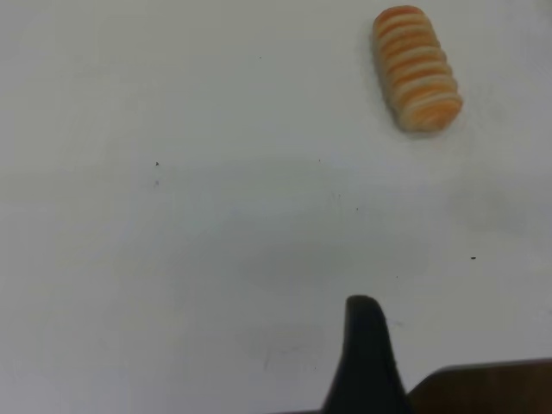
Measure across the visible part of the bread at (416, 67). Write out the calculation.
True size: about 6.3 cm
Edges: (382, 81), (445, 57)
Size in pixels = sqrt((445 - 382)^2 + (81 - 57)^2) = 67 px
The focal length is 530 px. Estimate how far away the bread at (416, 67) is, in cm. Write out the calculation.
Depth = focal length * true size / size in pixels = 530 * 6.3 / 67 = 49.8 cm
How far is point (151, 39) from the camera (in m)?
0.570
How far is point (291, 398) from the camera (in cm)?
40.2
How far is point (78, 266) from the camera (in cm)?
45.0
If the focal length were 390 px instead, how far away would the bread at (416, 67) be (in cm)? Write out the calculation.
Depth = focal length * true size / size in pixels = 390 * 6.3 / 67 = 36.7 cm
